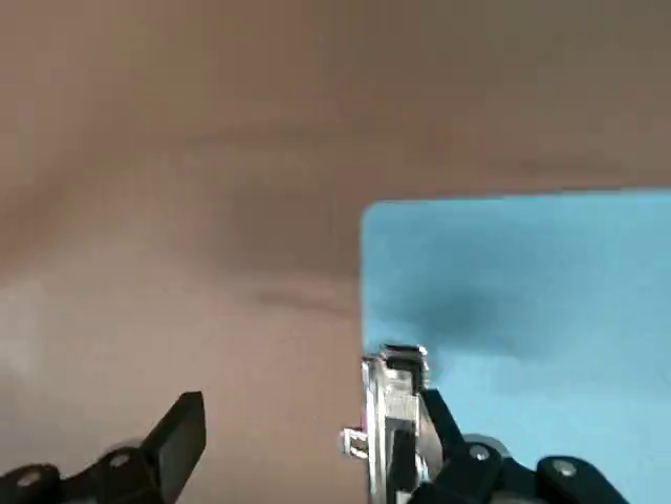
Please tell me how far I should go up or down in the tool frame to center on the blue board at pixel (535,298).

37 mm up

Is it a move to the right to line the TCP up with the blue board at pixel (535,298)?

Yes

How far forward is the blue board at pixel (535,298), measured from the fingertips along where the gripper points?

Approximately 7 mm

